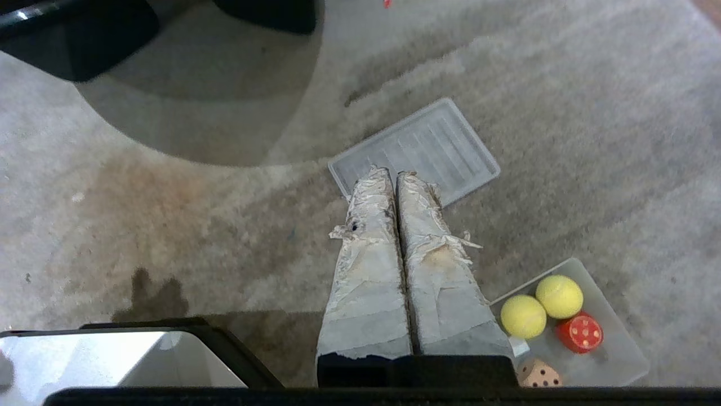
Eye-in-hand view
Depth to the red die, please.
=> Roughly 55.1 centimetres.
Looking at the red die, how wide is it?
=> 6.0 centimetres, roughly.
